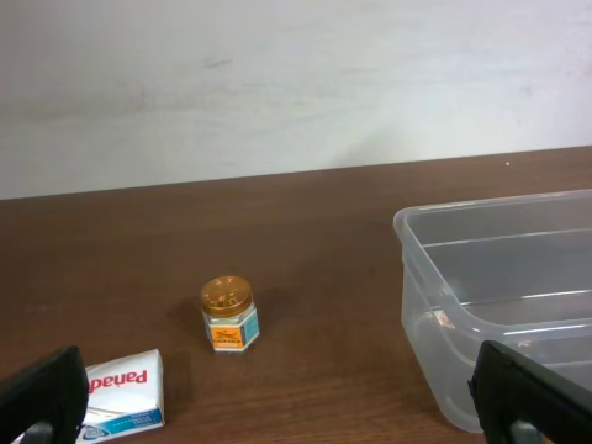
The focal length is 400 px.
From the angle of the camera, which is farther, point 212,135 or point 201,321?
point 212,135

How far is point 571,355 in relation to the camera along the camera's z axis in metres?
0.199

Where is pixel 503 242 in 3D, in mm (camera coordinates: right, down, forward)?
(160, 16, 312)

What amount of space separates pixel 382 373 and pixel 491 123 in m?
0.483

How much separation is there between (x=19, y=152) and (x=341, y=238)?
1.598 feet

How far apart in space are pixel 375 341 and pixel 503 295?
0.119m

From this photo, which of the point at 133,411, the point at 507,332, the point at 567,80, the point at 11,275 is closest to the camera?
the point at 507,332

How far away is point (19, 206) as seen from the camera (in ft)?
1.889

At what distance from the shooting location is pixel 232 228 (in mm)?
483

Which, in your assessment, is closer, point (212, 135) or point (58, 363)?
point (58, 363)

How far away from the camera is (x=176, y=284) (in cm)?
39.6

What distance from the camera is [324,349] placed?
31.4 centimetres

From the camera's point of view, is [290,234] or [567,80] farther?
[567,80]

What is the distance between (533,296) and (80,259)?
45.7 cm

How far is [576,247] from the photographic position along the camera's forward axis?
0.322 metres

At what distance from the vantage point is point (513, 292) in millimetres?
341

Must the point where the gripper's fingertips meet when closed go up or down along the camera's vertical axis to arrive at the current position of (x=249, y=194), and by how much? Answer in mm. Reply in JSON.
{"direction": "up", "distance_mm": 73}

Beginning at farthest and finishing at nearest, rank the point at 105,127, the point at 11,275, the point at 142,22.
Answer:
the point at 105,127 > the point at 142,22 > the point at 11,275

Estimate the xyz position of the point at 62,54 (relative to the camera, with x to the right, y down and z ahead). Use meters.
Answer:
(-0.311, -0.222, 0.519)

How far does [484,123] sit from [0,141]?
2.358 feet

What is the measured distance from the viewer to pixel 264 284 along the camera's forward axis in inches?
15.32

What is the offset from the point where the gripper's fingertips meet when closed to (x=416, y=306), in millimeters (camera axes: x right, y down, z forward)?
(88, 25, 189)

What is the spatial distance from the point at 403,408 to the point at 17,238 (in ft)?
1.609

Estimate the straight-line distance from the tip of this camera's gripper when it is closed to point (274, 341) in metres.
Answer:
0.238

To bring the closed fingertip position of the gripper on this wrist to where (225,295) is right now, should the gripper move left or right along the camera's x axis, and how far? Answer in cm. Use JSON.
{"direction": "left", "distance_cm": 4.9}

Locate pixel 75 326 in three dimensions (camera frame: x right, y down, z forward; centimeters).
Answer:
(-19.8, 9.3, 35.1)

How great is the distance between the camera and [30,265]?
1.436 ft
